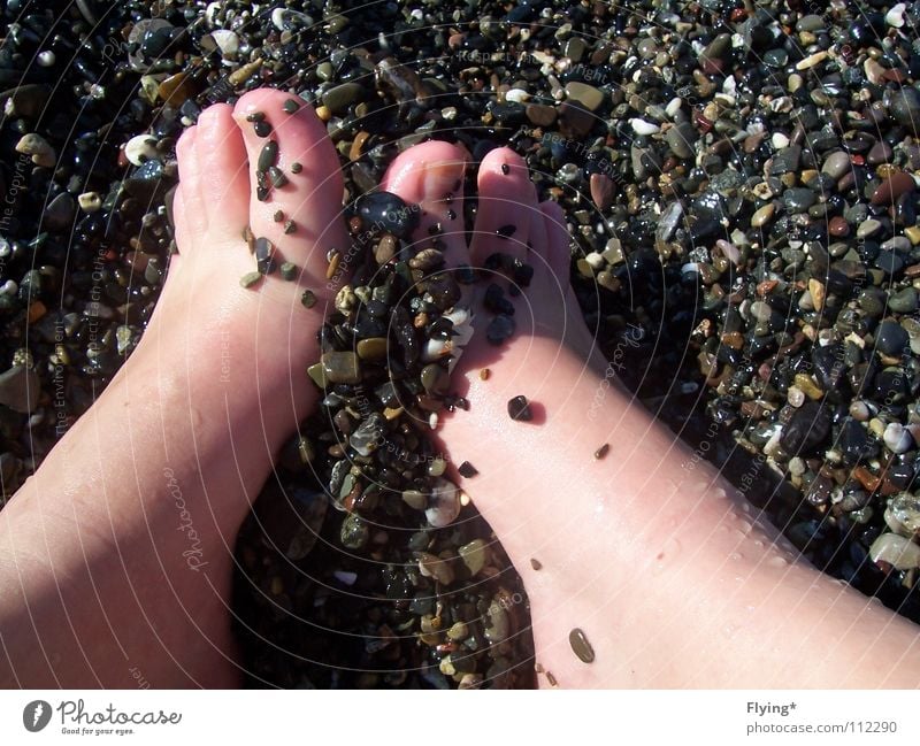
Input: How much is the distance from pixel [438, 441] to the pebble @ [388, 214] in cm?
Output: approx 6.6 cm
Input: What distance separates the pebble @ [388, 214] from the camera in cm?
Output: Around 39.0 cm.
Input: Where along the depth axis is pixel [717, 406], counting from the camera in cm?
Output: Depth: 39.6 cm.
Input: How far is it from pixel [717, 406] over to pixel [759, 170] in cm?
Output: Best guess: 7.3 cm.
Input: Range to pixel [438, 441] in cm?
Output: Its depth is about 39.6 cm.
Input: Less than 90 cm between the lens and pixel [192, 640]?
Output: Yep.
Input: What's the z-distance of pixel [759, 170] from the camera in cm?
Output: 41.2 cm.
